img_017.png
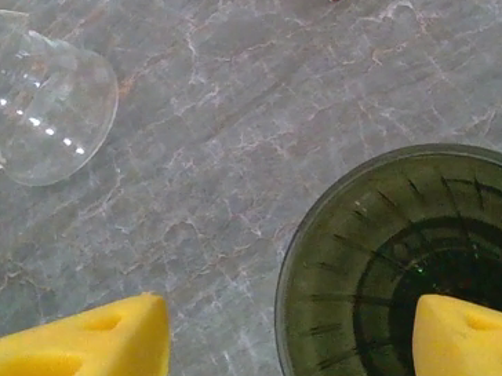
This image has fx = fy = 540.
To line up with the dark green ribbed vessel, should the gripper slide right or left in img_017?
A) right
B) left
A
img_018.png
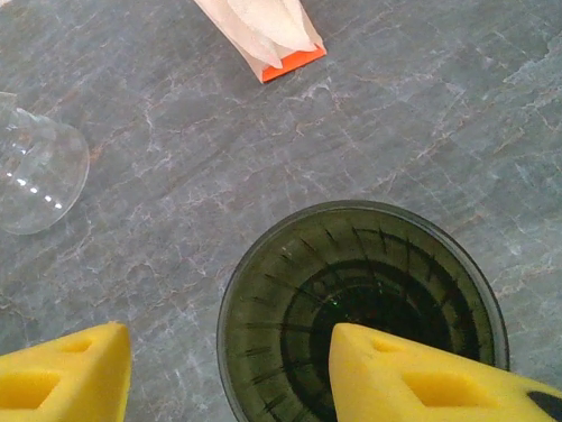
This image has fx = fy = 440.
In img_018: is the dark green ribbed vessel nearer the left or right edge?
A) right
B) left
A
